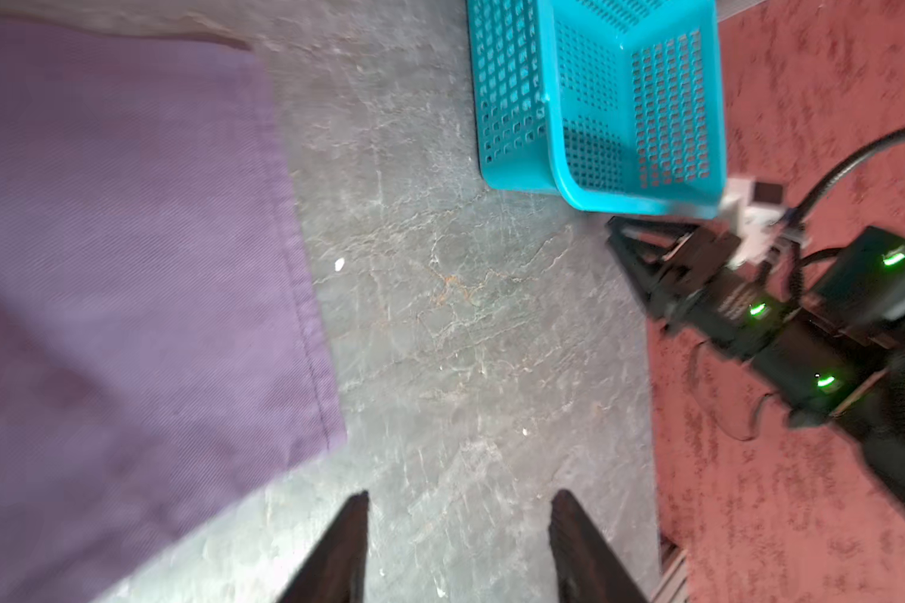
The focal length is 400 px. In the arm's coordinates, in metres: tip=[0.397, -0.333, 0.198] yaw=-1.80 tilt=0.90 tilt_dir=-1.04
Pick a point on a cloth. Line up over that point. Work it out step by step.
Cloth: at (112, 370)
Going straight down, the gripper lands at: (250, 405)
Error right in the picture ≈ -0.061 m
Error up in the picture ≈ 0.023 m
Picture right, in the arm's axes = (cos(yaw), sin(yaw)) = (cos(-1.80), sin(-1.80)) = (-0.227, -0.974)
Picture up, in the arm's axes = (-sin(yaw), cos(yaw)) = (0.974, -0.227)
Move = error right · picture right + error up · picture up = -0.061 · (-0.227, -0.974) + 0.023 · (0.974, -0.227) = (0.036, 0.054) m
New position = tip + move = (0.397, -0.333) + (0.036, 0.054) = (0.433, -0.279) m
Distance to move = √(0.036² + 0.054²) = 0.065 m
Lined up already (within 0.02 m)? 0.065 ≥ 0.02, so no
